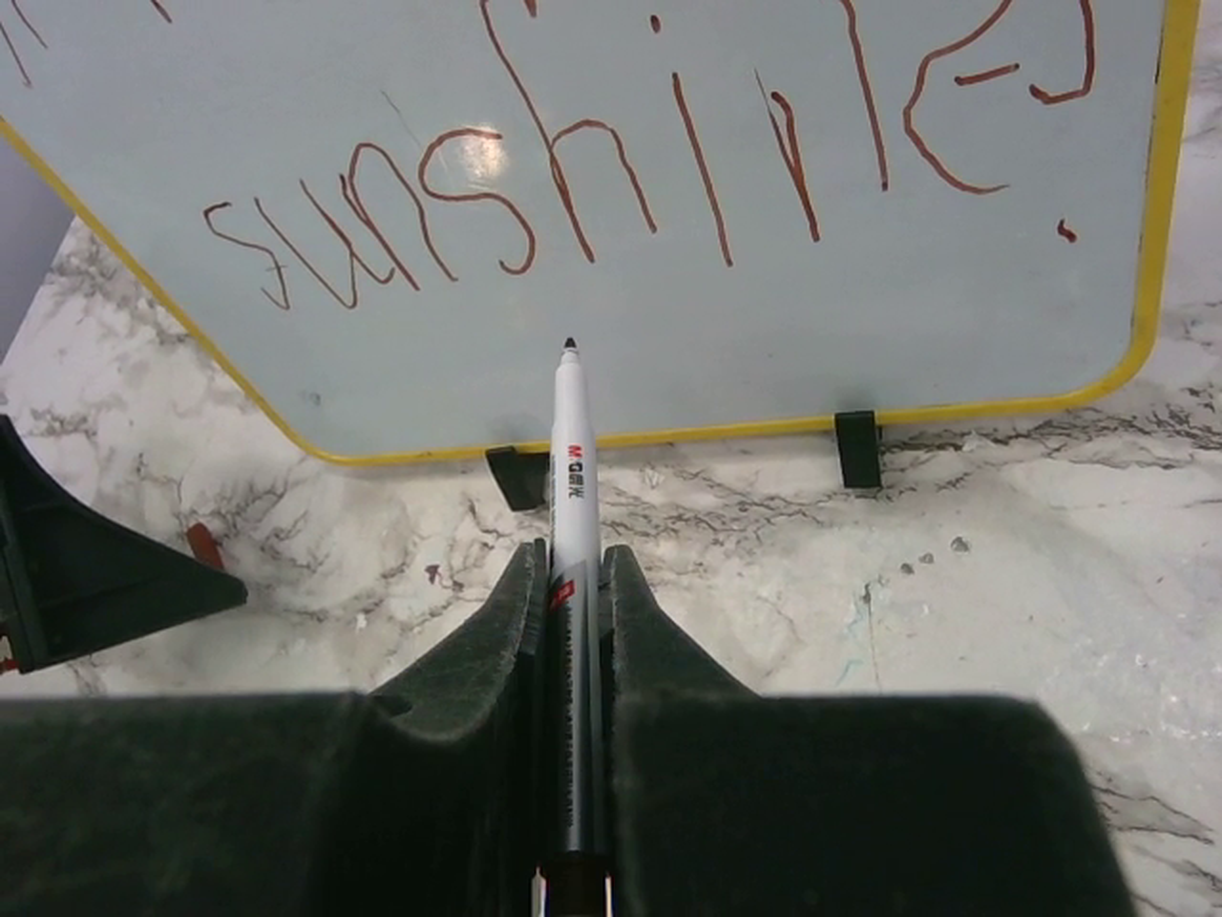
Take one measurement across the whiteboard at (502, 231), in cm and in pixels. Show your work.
Actual size ≈ 35.4 cm
Edges: (100, 231), (1165, 231)
Apparent size = 1165 - 100 = 1065 px
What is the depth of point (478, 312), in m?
0.27
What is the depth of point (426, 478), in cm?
36.8
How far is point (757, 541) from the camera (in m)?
0.29
